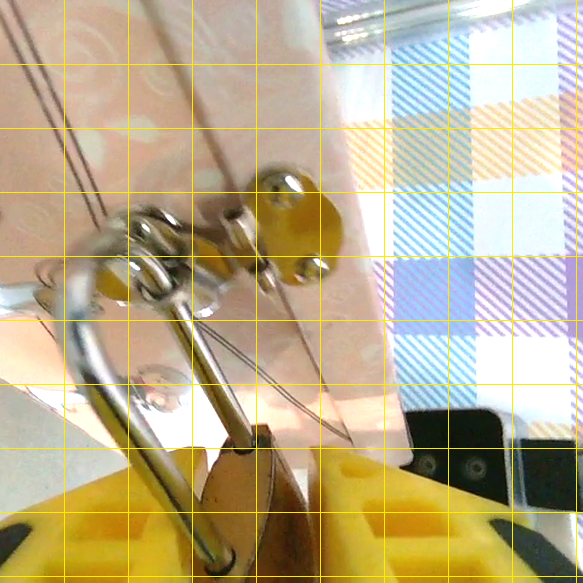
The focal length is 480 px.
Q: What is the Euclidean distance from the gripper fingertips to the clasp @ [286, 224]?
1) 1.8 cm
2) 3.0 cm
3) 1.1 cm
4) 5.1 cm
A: 4
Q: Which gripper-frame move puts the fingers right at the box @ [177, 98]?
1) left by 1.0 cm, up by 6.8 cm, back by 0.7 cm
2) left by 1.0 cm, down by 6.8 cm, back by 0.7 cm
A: 1
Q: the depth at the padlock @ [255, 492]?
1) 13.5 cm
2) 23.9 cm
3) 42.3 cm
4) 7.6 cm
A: 4
